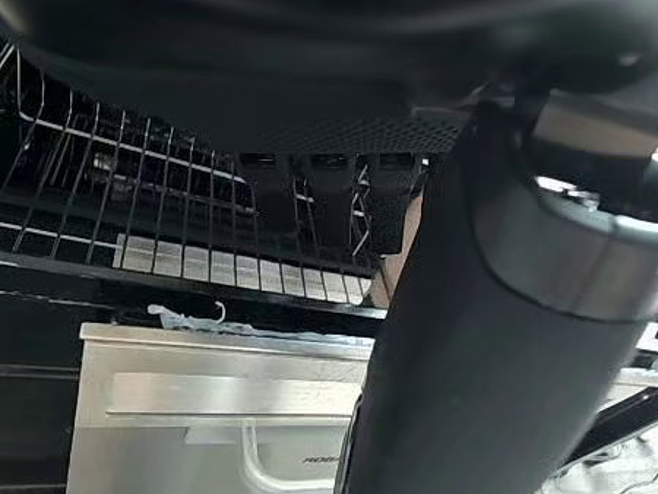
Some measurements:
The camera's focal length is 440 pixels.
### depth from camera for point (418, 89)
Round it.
The depth is 0.06 m.

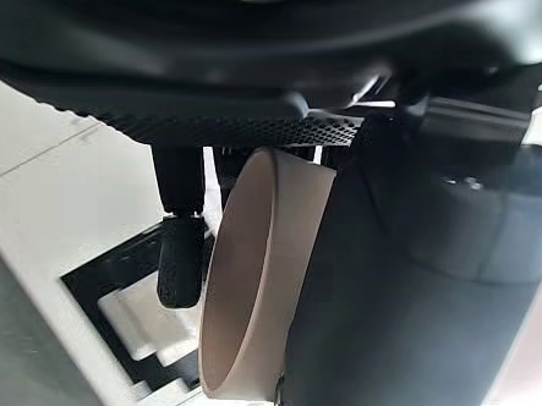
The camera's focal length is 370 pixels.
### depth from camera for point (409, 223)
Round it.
The depth is 0.06 m.

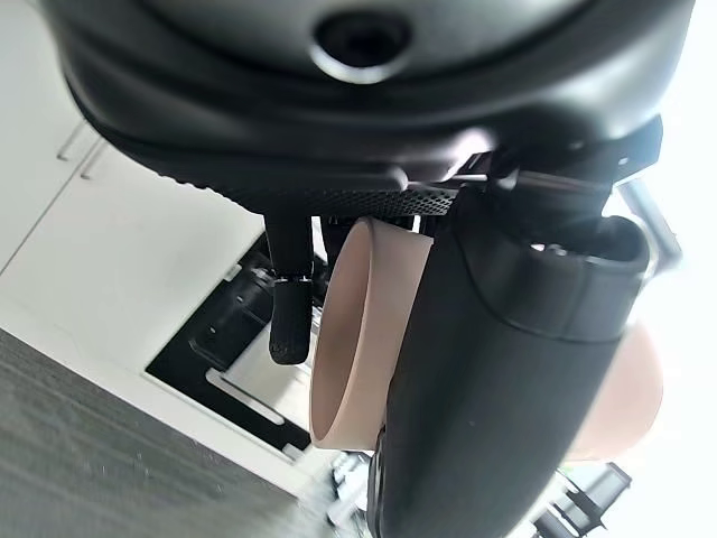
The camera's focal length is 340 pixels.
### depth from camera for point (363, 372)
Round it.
The depth is 0.09 m.

